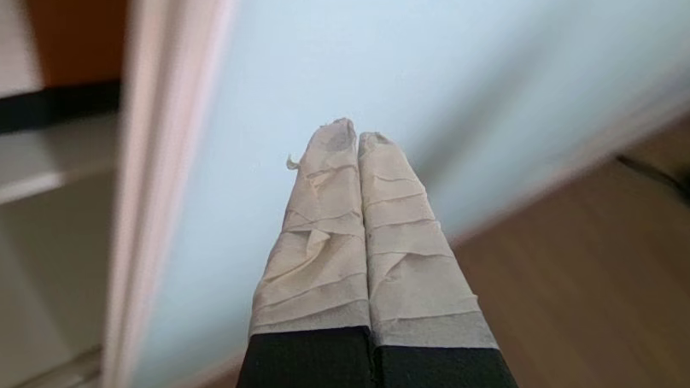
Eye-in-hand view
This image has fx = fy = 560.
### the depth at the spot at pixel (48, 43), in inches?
11.8 inches

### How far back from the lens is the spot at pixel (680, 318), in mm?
1368 millimeters

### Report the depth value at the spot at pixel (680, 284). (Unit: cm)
142.2 centimeters

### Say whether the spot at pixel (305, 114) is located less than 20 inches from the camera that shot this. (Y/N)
Y

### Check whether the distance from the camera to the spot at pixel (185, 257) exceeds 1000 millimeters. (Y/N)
N

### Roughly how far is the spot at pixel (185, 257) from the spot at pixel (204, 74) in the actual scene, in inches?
8.3 inches

